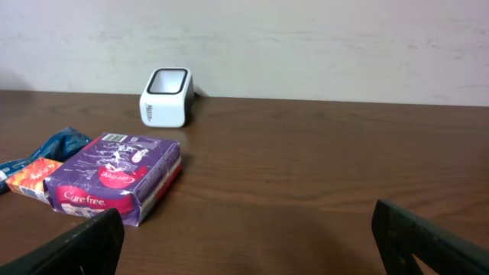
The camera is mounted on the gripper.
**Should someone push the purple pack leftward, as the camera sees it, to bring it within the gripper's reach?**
no

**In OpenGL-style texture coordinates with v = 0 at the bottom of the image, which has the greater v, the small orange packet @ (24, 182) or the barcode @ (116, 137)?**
the barcode

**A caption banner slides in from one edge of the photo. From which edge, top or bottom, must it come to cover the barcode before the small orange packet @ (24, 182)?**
top

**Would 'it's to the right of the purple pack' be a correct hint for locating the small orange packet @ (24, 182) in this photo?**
no

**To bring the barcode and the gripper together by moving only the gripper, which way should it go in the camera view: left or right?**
left

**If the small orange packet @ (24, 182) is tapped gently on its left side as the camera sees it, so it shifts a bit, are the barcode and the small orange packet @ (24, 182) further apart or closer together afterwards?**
closer together

